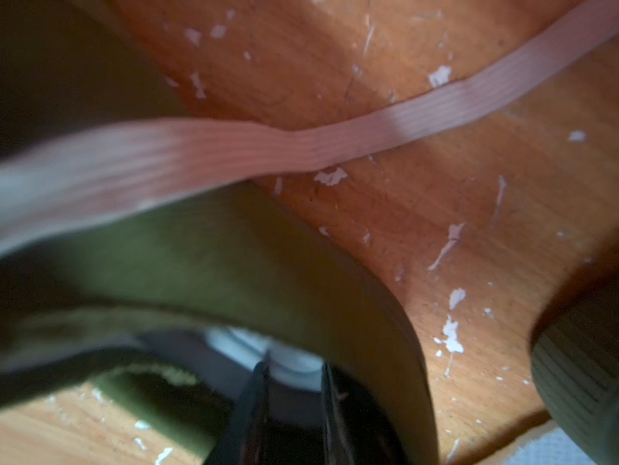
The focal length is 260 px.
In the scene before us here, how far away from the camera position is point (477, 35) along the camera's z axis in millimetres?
81

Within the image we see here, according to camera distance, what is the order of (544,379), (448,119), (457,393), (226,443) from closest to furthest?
(226,443), (448,119), (544,379), (457,393)

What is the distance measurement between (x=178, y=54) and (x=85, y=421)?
0.196 m

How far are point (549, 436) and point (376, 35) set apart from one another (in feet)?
0.598

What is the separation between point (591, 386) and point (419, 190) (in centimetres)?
8.5

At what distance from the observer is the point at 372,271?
0.111 m

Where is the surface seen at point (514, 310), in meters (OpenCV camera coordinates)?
(0.088, 0.031, 0.117)

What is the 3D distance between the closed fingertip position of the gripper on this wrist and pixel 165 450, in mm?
130

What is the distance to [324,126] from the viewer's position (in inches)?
3.55

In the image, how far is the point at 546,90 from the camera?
86mm

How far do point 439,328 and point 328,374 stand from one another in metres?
0.065

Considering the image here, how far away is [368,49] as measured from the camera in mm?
82

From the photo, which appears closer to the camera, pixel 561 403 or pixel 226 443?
pixel 226 443

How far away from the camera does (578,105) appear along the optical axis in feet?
0.288

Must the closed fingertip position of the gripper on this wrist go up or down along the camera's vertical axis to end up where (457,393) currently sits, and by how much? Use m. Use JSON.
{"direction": "down", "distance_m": 0.026}

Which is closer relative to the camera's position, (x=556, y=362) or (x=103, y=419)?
(x=556, y=362)

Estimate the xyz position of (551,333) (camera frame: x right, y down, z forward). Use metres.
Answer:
(0.097, 0.038, 0.110)

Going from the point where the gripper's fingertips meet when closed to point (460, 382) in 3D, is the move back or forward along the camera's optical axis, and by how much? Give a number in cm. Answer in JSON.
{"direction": "forward", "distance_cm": 3.6}

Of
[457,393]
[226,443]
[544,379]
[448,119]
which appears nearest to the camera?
[226,443]

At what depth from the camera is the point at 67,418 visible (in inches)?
5.92

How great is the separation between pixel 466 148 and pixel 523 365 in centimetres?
10.3

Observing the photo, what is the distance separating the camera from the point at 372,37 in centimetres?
8.1

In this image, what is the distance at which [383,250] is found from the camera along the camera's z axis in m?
0.107

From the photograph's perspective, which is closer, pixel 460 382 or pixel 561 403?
pixel 561 403

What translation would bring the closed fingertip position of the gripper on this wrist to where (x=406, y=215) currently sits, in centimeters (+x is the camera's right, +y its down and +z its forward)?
(4.1, -5.5, 0.6)

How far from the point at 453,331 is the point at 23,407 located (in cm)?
24.1

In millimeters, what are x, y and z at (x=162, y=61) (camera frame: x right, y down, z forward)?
(-49, -53, 83)
